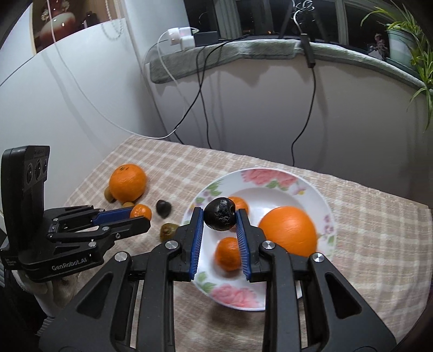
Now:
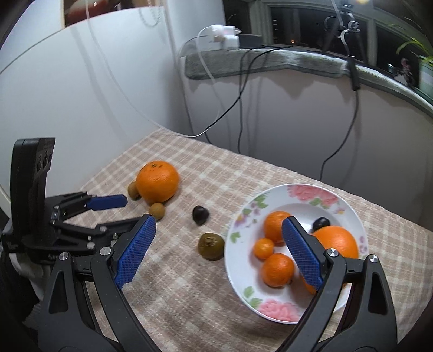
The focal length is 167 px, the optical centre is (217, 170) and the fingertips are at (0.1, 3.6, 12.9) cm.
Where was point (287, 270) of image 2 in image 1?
[236, 254]
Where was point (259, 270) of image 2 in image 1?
[214, 254]
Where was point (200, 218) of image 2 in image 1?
[164, 211]
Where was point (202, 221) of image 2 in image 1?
[166, 214]
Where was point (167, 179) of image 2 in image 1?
[133, 179]
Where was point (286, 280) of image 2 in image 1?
[239, 264]
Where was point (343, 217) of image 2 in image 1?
[304, 197]
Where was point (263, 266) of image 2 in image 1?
[216, 250]
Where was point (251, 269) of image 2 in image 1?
[205, 255]
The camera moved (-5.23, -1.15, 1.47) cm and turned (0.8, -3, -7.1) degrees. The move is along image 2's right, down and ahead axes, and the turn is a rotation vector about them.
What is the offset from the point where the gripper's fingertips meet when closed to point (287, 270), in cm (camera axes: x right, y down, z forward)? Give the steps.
In image 1: (236, 254)
Lens distortion: too large to triangulate
Depth by eye ≈ 13.1 cm
Right of the camera ≈ 6.8 cm
Down from the camera ≈ 9.7 cm
Offset = (right, down, depth) - fingertips = (6.8, 9.7, 13.1) - (0.1, 3.6, 12.9) = (6.7, 6.1, 0.2) cm
Would the fingertips close on that exact spot? no
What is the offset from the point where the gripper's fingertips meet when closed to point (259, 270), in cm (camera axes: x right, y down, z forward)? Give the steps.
In image 1: (214, 254)
Lens distortion: too large to triangulate
Depth by eye ≈ 16.1 cm
Right of the camera ≈ 4.8 cm
Down from the camera ≈ 11.3 cm
Offset = (right, down, depth) - fingertips = (4.8, 11.3, 16.1) - (0.1, 3.6, 12.9) = (4.7, 7.7, 3.2) cm
Would the fingertips close on that exact spot? no
